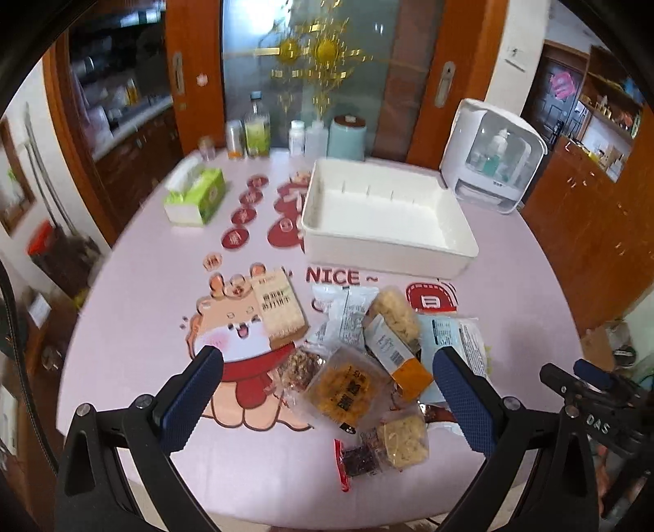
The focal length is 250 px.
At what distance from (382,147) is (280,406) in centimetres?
78.9

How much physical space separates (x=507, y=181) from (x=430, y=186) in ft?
0.90

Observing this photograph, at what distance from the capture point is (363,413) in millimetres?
278

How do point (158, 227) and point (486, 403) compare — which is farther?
point (158, 227)

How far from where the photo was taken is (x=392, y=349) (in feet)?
1.04

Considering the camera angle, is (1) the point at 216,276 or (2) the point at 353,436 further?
(1) the point at 216,276

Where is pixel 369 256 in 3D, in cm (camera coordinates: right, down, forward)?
(7.4, -3.5, 41.7)

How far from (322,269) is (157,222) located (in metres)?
0.41

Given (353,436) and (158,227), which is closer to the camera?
(353,436)

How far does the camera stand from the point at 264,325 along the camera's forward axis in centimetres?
36.1

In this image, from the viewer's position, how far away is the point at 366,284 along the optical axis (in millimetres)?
434

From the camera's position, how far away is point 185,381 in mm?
78

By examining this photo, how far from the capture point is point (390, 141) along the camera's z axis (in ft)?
2.36

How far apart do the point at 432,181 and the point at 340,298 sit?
39.6 centimetres

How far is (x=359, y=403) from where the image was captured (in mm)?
279

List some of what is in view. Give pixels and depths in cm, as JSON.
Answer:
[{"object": "empty white bin", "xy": [384, 213], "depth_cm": 55.6}, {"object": "teal canister", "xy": [346, 137], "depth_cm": 59.3}, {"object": "tan cracker box", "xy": [278, 308], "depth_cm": 37.4}, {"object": "green tissue box", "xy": [196, 197], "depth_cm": 44.4}]

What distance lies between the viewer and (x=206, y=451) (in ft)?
0.81

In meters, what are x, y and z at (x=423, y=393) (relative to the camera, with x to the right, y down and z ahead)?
(0.124, 0.147, 0.277)
